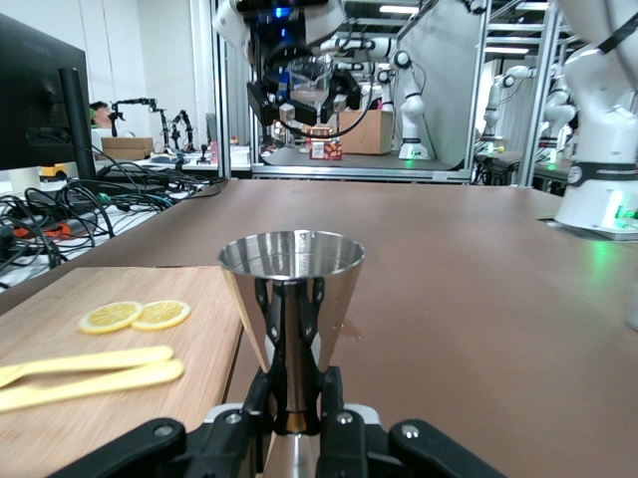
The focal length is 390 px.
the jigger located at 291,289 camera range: 11.2 cm
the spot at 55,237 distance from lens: 67.8 cm
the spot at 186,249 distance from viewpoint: 66.0 cm
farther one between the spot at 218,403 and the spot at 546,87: The spot at 546,87
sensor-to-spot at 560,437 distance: 27.1 cm
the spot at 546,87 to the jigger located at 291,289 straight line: 164.9 cm
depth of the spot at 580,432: 27.6 cm
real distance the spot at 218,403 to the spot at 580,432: 26.1 cm
